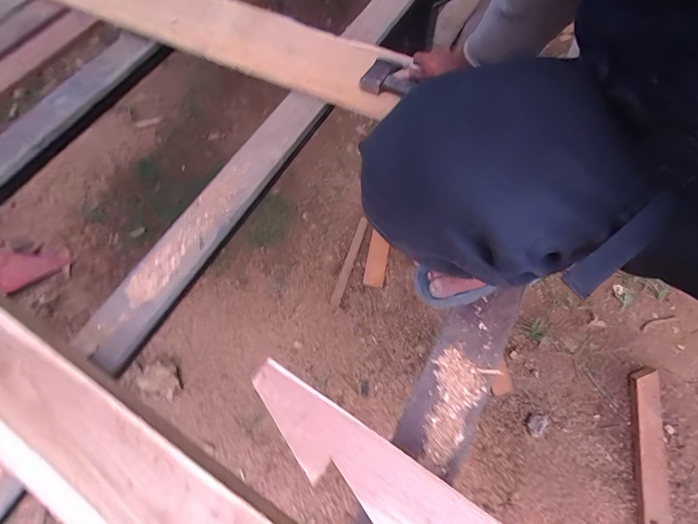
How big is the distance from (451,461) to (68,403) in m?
0.48

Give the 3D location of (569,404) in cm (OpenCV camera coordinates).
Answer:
(75.1, 48.6, 124.6)

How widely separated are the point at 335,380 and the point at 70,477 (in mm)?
905

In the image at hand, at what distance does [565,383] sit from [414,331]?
546mm

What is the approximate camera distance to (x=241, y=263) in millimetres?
1478

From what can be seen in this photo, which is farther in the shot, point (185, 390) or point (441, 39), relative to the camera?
point (441, 39)

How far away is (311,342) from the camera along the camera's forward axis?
4.339 feet

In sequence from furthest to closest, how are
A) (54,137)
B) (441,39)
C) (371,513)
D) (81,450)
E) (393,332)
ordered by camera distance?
(441,39)
(393,332)
(54,137)
(81,450)
(371,513)

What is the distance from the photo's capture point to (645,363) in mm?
1286

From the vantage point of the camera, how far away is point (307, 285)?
4.669ft

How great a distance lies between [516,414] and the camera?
122.7 cm

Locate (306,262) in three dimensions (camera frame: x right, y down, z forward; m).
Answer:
(-0.169, 0.004, 1.461)

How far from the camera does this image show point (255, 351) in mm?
1318

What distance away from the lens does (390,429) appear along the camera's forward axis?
1158 mm

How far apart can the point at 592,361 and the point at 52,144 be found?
1.70 metres

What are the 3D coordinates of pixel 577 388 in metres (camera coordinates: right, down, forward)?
(0.792, 0.440, 1.267)

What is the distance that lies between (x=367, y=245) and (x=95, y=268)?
3.505 ft

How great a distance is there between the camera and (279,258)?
147.9 centimetres

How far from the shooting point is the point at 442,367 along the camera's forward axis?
0.53 meters

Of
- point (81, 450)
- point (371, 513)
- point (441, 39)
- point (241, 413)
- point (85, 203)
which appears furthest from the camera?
point (441, 39)

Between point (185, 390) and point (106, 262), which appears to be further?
point (106, 262)

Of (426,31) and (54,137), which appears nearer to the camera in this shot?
(54,137)

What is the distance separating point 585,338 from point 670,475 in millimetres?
448
